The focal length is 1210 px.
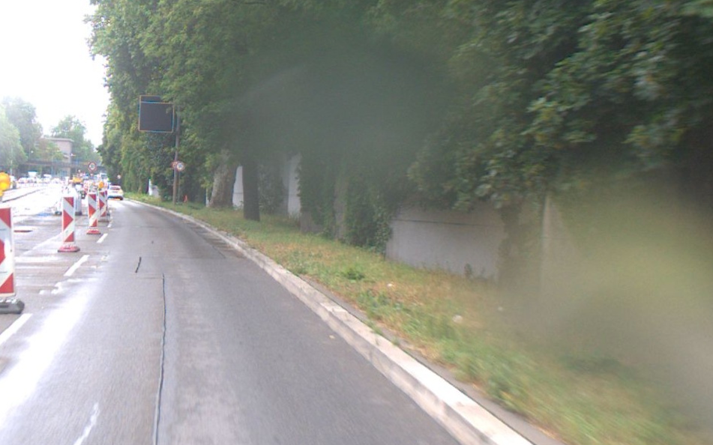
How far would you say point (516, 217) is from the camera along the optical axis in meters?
24.7

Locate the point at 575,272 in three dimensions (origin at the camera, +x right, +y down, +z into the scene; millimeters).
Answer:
(3061, 664, 17551)

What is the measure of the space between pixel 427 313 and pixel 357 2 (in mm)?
18944

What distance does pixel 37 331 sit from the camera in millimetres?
12669

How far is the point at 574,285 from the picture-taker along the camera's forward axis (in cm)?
1748

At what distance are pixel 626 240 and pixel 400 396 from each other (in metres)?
8.13

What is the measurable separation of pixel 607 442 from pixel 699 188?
1003cm

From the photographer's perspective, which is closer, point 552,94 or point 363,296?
point 552,94

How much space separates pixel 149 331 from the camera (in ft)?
42.0

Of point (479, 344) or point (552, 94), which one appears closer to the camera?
point (479, 344)

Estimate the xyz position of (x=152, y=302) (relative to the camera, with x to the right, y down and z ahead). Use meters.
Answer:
(-2.72, 1.02, 16.02)

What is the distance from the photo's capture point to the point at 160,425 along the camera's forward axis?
780 cm

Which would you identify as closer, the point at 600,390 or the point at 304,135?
the point at 600,390

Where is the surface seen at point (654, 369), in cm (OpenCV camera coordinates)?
(227, 107, 960)

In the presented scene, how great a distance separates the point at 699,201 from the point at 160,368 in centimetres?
862

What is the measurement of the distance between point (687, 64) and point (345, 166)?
23709 millimetres

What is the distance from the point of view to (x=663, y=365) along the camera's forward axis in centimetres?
978

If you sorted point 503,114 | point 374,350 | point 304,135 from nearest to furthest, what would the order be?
point 374,350 < point 503,114 < point 304,135

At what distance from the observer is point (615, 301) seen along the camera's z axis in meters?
16.8

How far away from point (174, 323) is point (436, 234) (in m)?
12.5

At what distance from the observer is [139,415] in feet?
26.9

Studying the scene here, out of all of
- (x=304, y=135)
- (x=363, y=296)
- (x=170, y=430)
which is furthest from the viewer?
(x=304, y=135)

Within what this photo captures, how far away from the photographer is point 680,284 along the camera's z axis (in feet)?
53.2
